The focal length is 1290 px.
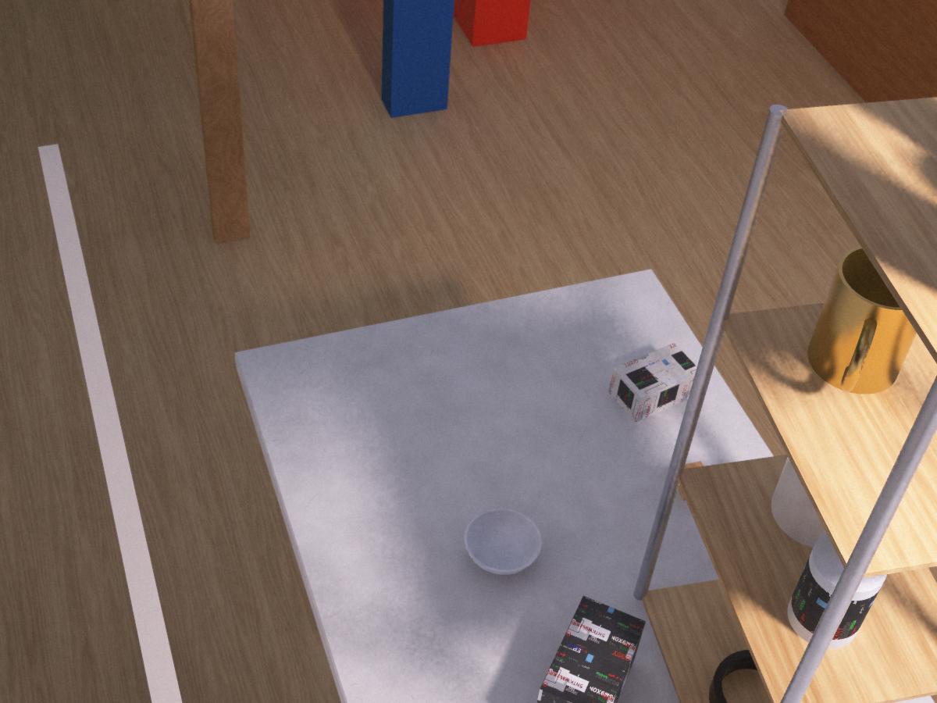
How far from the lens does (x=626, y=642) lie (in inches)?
50.08

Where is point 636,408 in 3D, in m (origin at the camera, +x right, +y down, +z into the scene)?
(0.204, 0.070, 1.563)

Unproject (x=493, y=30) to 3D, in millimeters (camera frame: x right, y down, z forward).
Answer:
(62, -803, 3226)

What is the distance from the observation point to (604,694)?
48.44 inches

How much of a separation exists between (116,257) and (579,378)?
1.332 m

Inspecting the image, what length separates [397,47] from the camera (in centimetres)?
287.4

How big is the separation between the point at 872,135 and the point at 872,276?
154mm

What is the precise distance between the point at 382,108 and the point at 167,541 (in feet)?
4.245

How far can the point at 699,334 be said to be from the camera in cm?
257.4

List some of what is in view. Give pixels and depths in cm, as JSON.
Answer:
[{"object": "box", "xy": [653, 382], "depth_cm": 156.5}]

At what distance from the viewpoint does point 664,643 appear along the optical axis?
135.7cm

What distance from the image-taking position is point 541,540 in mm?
1411

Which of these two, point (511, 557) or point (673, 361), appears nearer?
point (511, 557)

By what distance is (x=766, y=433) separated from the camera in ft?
7.882

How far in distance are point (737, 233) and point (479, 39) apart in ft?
7.594

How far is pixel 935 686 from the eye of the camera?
1.100 metres

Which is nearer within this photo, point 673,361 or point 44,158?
point 44,158

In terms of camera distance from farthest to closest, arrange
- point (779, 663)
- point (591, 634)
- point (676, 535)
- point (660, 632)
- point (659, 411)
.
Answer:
point (659, 411), point (676, 535), point (660, 632), point (591, 634), point (779, 663)
